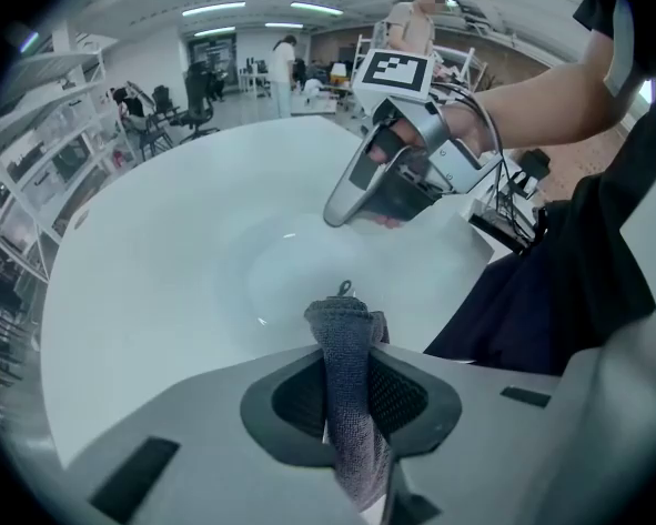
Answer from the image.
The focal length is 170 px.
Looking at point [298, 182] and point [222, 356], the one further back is point [298, 182].
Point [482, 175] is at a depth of 116 mm.
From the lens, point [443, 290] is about 187 mm away.
